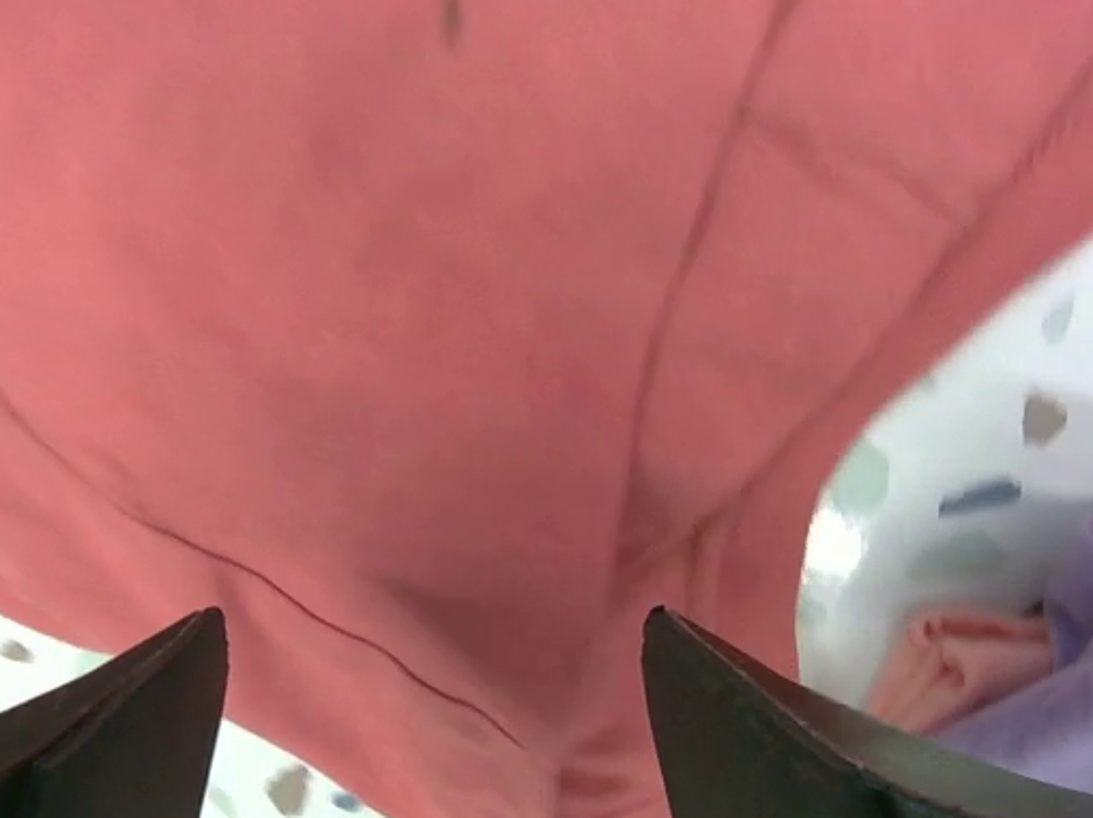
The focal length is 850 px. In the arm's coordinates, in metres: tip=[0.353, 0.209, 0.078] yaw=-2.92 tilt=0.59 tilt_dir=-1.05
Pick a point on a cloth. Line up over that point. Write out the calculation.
Cloth: at (954, 660)
Where the gripper would land: (484, 521)
Error right in the picture ~ 0.104 m
Error up in the picture ~ -0.017 m
Picture right, in the arm's axes = (cos(yaw), sin(yaw)) = (cos(-2.92), sin(-2.92)) = (-0.976, -0.220)
Picture up, in the arm's axes = (-sin(yaw), cos(yaw)) = (0.220, -0.976)
Move = error right * picture right + error up * picture up = 0.104 * (-0.976, -0.220) + (-0.017) * (0.220, -0.976) = (-0.105, -0.006) m
Target = tip + move = (0.353, 0.209) + (-0.105, -0.006) = (0.248, 0.203) m
Length of the move = sqrt((-0.105)**2 + (-0.006)**2) = 0.105 m
Lined up before moving (within 0.02 m)? 0.105 >= 0.02, so no
